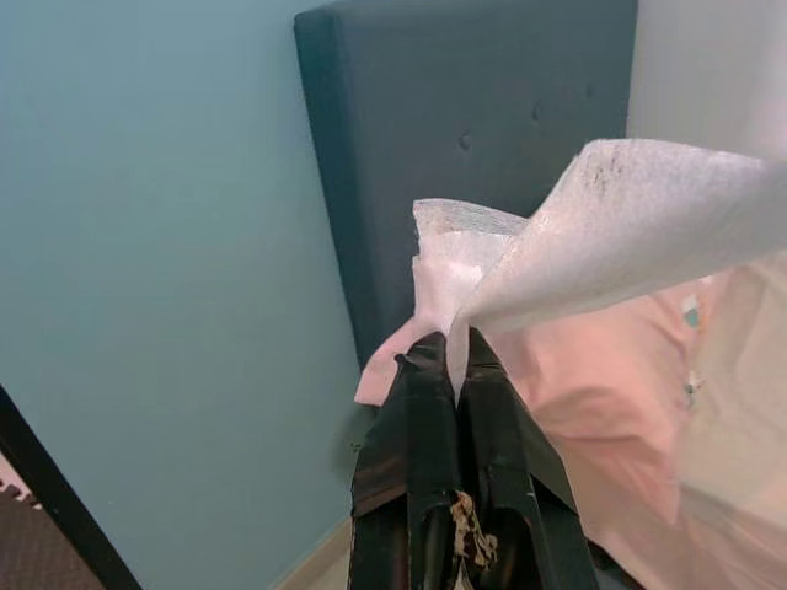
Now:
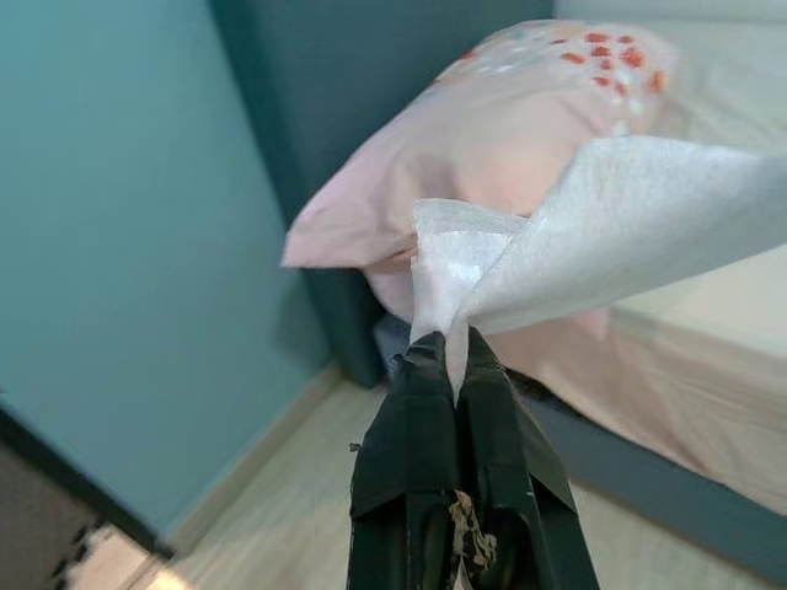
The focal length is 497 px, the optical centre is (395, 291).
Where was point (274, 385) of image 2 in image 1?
[321, 508]
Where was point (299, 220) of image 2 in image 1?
[372, 358]
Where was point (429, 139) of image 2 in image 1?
hidden
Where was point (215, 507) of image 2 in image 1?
out of view
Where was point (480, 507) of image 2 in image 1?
on the gripper
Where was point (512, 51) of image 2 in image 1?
hidden
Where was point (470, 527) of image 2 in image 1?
on the gripper
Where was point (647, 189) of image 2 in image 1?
moved
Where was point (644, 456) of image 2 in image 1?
out of view
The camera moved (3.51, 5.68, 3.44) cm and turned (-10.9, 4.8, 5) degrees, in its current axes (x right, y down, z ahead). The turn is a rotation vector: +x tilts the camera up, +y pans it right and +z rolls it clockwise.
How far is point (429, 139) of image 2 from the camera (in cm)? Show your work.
In image 1: hidden, so can't triangulate
Depth ≈ 53.6 cm
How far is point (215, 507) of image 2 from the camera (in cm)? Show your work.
In image 1: out of view, so can't triangulate
Depth ≈ 83.2 cm
